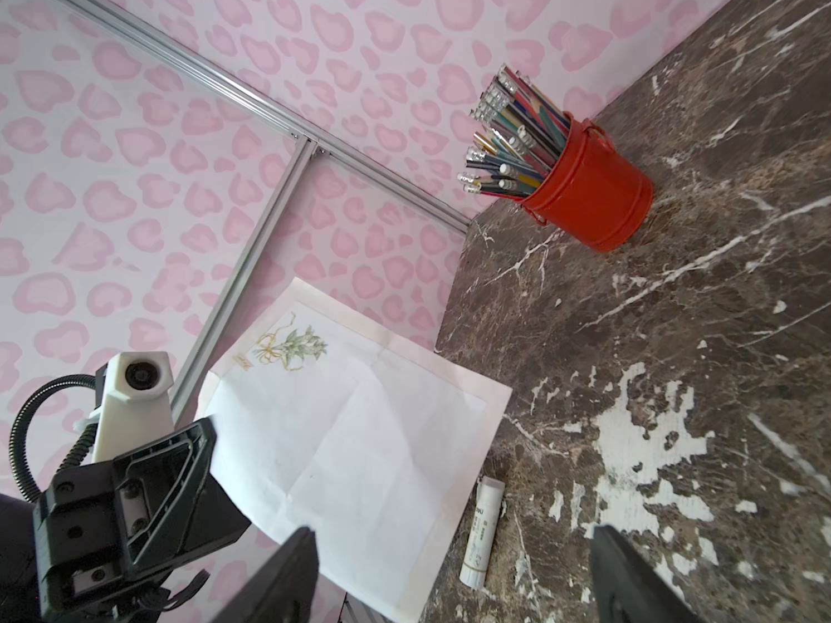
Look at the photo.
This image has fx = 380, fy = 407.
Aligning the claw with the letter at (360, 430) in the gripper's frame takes 4.6 centimeters to the left and 5.8 centimeters down.
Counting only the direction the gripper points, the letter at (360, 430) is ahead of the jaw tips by 8.7 centimeters.
